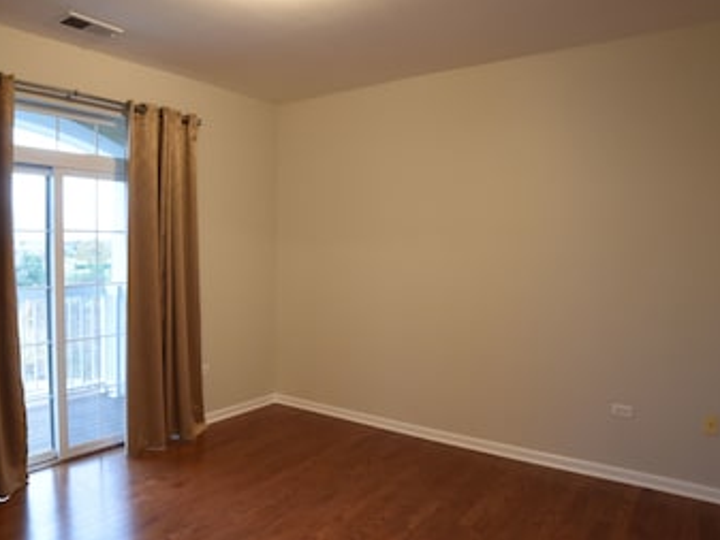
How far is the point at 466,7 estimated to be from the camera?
3013 mm

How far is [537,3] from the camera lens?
300cm

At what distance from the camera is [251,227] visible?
4759mm

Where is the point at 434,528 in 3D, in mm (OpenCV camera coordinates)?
(361, 1326, 2930)

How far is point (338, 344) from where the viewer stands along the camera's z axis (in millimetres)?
4738

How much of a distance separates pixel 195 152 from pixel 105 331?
1490 mm

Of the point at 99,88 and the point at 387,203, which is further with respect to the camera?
the point at 387,203

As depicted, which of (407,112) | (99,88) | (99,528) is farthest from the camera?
(407,112)

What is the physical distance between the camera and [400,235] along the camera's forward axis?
440 centimetres

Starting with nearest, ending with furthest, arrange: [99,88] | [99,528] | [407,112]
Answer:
[99,528] < [99,88] < [407,112]

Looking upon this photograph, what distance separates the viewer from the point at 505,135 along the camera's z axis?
3957 millimetres

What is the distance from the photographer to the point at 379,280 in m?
4.51

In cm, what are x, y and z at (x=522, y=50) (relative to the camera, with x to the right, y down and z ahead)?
(98, -138, 374)

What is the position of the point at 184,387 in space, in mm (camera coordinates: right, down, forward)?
(-1291, 859, 3932)

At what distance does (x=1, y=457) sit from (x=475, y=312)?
312 centimetres

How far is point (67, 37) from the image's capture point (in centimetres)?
318

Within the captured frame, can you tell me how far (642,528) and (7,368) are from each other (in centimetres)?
349

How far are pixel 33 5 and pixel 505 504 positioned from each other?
3.68 metres

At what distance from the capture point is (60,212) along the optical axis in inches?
134

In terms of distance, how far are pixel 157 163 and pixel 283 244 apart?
1.51 meters

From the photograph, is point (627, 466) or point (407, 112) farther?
point (407, 112)

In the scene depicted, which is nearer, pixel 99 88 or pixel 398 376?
pixel 99 88

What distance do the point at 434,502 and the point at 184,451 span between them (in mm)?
1731
